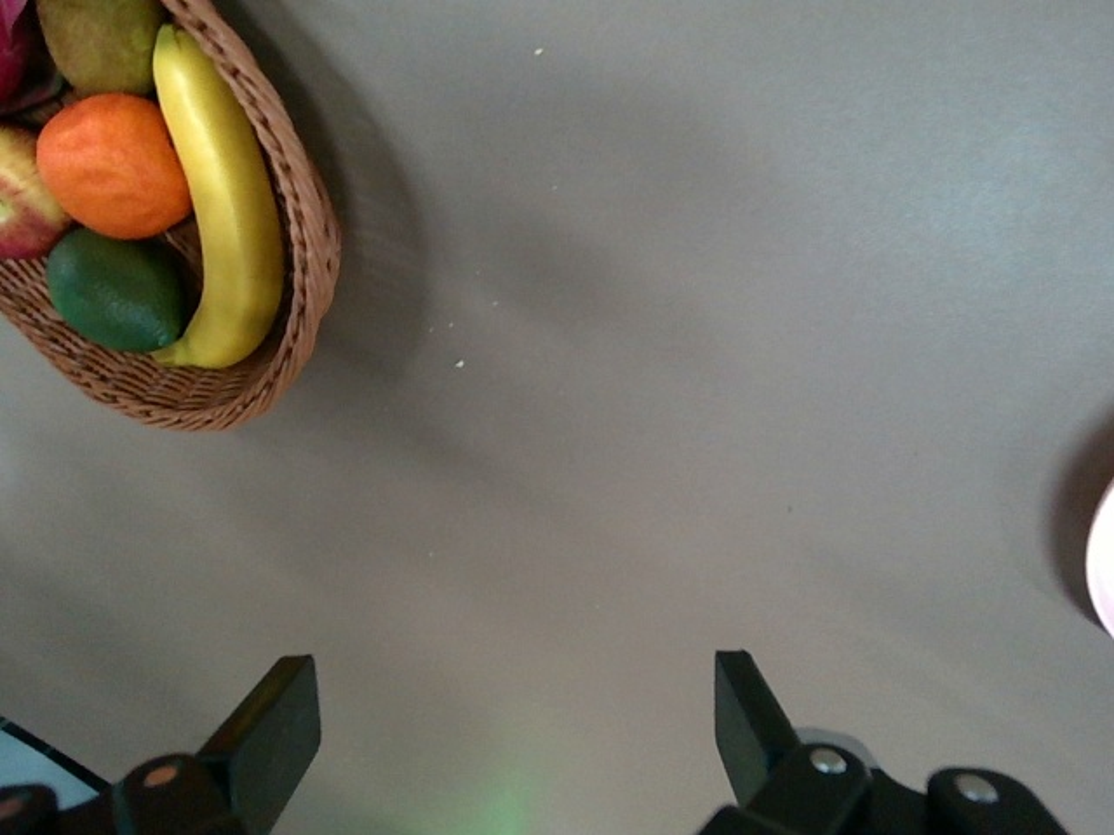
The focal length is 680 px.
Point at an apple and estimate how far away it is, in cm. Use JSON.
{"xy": [32, 218], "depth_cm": 37.2}
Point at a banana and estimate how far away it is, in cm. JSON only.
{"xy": [206, 120], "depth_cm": 34.8}
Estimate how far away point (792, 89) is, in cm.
31.8
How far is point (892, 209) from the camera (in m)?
0.327
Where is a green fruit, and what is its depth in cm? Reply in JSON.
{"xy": [117, 291], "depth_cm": 37.9}
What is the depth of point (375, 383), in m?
0.440
